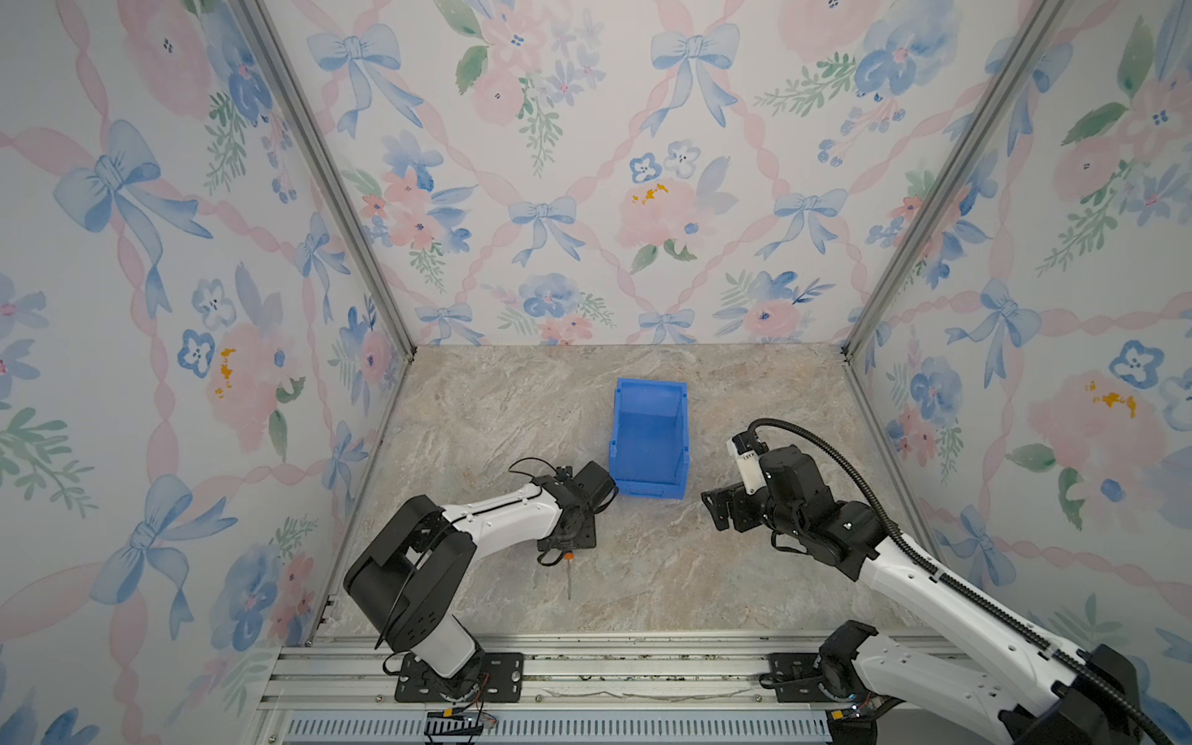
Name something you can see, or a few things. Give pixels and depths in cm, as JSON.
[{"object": "perforated metal vent strip", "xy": [393, 729], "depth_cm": 71.5}, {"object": "aluminium base rail", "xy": [560, 672], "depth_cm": 77.5}]
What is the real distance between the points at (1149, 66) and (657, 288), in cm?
78.6
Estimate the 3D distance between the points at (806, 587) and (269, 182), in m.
1.159
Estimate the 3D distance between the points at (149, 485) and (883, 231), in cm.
130.3
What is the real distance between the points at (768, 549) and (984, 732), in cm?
41.4
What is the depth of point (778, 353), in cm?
122.1
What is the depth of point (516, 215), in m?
0.977
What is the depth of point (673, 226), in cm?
99.7
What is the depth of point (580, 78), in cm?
79.2
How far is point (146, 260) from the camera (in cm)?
52.6
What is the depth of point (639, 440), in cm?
106.9
